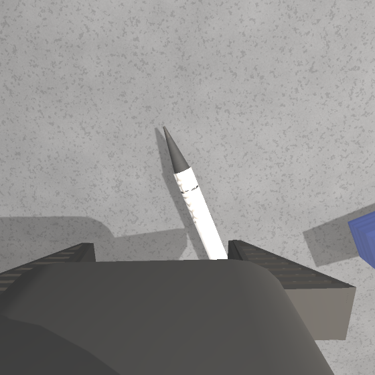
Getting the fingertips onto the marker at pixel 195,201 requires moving 2.0 centimeters to the right, 2.2 centimeters up and 2.2 centimeters forward.
